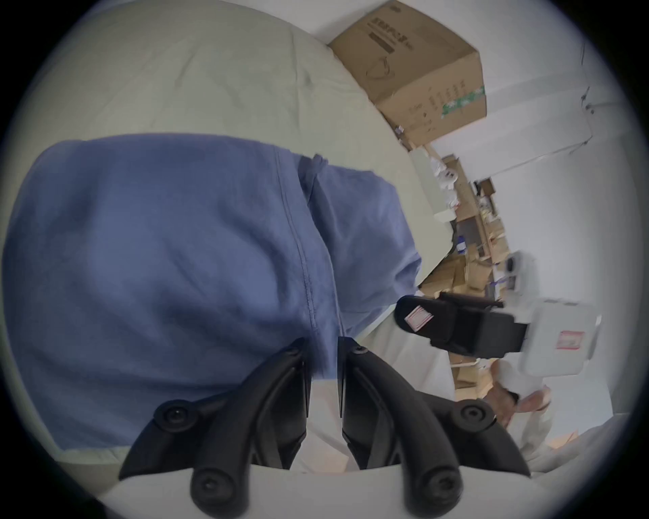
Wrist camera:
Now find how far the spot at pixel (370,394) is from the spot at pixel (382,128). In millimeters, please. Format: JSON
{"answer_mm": 646}
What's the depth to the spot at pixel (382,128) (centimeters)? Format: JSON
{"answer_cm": 48.7}
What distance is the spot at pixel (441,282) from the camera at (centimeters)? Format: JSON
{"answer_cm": 109.6}
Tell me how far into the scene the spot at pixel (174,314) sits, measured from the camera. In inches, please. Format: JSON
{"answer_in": 3.4}
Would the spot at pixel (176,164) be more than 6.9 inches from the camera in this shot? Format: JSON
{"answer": false}
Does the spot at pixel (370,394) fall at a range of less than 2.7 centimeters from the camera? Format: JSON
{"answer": false}
